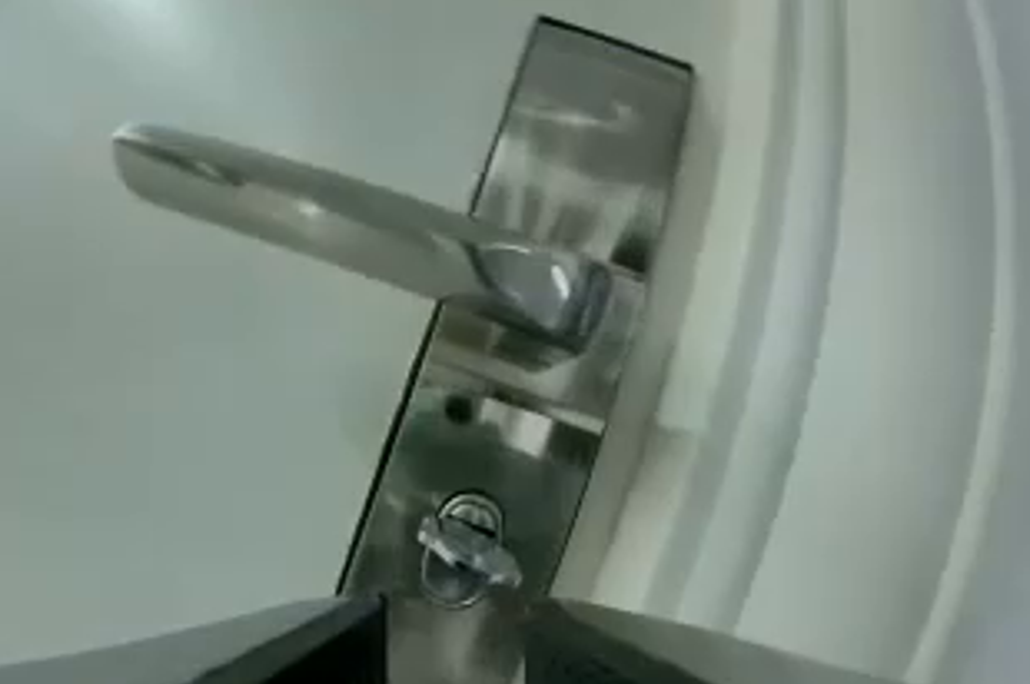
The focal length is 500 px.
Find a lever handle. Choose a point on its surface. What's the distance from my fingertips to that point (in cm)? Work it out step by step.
Where the fingertips would meet: pixel (423, 591), depth ≈ 10.7 cm
Lever handle: pixel (373, 230), depth ≈ 11.2 cm
Forward = object depth − fingertip depth = 11.2 − 10.7 = 0.5 cm
Right of the fingertips ≈ -1.2 cm
Down from the fingertips ≈ -8.2 cm
Straight-line distance = √(forward² + right² + down²) = √(0.5² + (-1.2)² + (-8.2)²) = 8.3 cm
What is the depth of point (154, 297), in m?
0.18
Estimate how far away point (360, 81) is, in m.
0.19
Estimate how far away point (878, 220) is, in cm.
13.5
